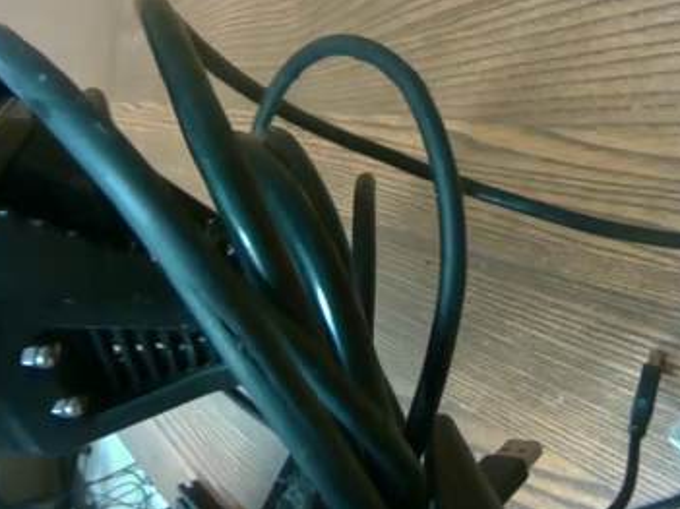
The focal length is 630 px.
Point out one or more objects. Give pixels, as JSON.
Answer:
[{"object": "cables", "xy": [293, 239]}]

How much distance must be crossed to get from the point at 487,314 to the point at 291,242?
28.1cm

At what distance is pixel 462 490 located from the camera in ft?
0.231

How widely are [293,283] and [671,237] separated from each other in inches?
9.30

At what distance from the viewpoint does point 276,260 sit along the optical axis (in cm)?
7.6

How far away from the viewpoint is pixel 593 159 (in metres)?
0.292

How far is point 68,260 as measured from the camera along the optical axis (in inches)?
5.26

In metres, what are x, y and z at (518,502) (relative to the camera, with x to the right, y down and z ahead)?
(0.095, 0.131, 0.331)

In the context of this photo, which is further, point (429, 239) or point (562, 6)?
point (429, 239)

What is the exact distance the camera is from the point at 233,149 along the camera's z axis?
0.079m

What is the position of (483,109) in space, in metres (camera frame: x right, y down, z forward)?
(0.082, -0.083, 0.349)

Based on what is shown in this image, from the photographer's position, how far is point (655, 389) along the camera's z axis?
266 millimetres

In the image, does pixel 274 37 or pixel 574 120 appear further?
pixel 274 37

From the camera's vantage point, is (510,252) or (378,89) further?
(378,89)

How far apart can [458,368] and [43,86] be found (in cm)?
32.1

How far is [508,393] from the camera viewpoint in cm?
33.6

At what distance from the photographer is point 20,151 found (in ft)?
0.491

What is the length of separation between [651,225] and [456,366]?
145 mm
